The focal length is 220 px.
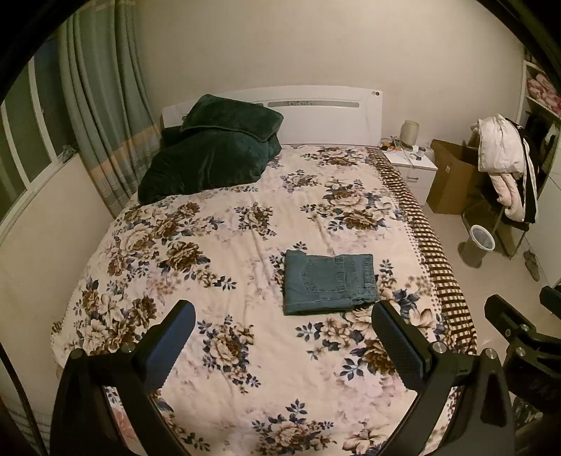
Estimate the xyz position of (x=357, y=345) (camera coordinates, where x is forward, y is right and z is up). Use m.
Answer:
(0.523, 0.211, -0.302)

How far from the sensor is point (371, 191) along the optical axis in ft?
3.329

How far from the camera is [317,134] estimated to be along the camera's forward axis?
4.738ft

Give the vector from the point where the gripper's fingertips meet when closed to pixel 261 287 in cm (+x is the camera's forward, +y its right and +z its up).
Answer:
(55.4, -6.6, -12.8)

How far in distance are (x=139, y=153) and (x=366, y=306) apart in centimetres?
178.0

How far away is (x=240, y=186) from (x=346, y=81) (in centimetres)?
110.1

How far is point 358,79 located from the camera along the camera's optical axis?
1175 millimetres

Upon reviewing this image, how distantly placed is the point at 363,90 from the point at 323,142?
53.4cm

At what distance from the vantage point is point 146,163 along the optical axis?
1422mm

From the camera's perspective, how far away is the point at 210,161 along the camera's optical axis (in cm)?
106.9

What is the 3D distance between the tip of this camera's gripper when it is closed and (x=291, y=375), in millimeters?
485

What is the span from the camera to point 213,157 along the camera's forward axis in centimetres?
106.7

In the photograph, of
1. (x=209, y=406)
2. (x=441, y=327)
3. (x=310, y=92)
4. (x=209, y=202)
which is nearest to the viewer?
(x=209, y=406)

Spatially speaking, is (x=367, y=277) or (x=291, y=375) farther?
(x=367, y=277)

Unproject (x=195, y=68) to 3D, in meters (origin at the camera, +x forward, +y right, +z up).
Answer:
(1.136, -0.644, 1.254)

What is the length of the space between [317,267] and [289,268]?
0.089 meters

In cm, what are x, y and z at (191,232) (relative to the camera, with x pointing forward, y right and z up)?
(88.8, -39.6, 2.4)

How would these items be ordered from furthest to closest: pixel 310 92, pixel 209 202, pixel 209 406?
pixel 310 92
pixel 209 202
pixel 209 406

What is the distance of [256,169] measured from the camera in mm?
1122

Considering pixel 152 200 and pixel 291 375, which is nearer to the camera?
pixel 291 375

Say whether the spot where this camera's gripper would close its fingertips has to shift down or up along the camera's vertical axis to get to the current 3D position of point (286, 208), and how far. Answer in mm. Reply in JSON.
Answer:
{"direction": "up", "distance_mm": 162}

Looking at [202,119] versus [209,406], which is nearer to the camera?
[209,406]

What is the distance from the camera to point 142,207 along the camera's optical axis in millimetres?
1044

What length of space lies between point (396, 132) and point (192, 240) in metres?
1.691

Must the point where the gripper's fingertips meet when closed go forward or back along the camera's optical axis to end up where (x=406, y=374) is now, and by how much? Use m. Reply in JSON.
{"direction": "back", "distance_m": 0.059}

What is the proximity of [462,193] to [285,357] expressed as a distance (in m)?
1.893

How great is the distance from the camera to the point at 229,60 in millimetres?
1113
